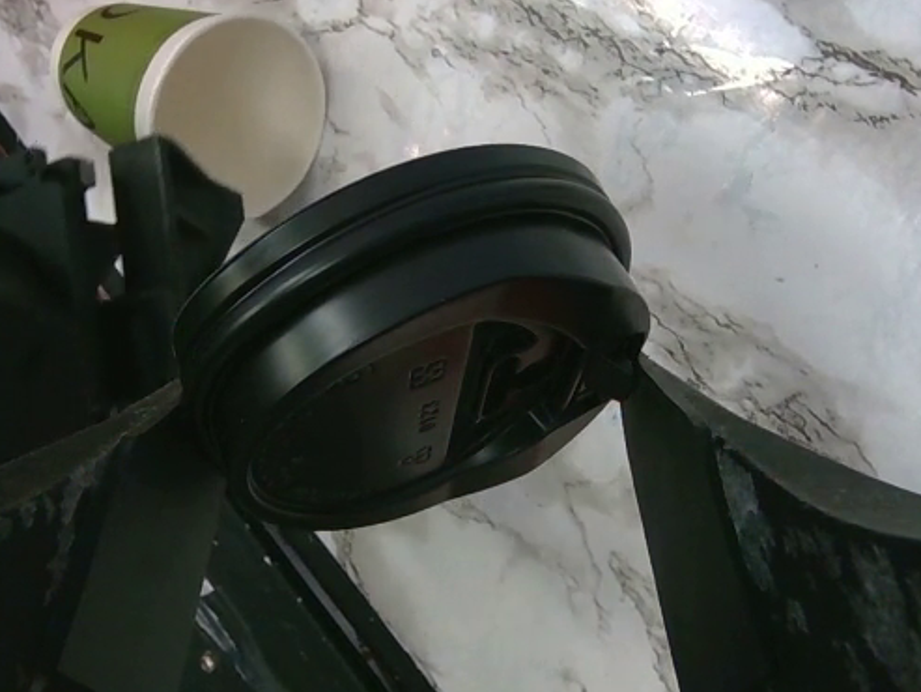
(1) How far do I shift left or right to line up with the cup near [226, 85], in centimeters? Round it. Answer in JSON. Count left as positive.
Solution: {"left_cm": 9}
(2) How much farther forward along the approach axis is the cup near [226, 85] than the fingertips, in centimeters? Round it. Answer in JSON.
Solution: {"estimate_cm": 18}
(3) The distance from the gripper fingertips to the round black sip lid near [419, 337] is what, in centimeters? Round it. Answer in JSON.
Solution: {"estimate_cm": 5}
